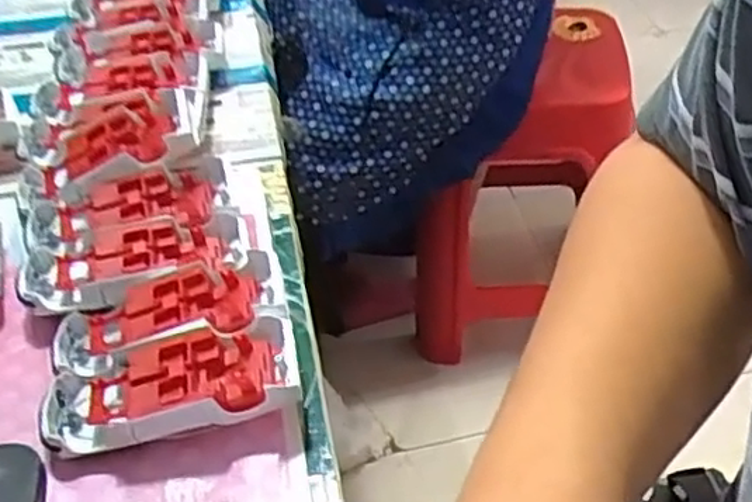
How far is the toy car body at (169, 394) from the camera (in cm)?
44.1
